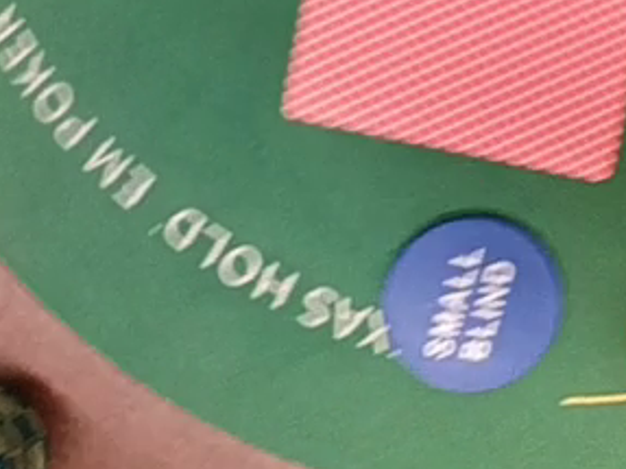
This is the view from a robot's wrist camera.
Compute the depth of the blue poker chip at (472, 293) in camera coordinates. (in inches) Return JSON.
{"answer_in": 7.5}
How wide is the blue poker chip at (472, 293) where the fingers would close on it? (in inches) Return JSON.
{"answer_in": 1.9}
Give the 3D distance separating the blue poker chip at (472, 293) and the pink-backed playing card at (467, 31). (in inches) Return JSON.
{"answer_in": 2.7}
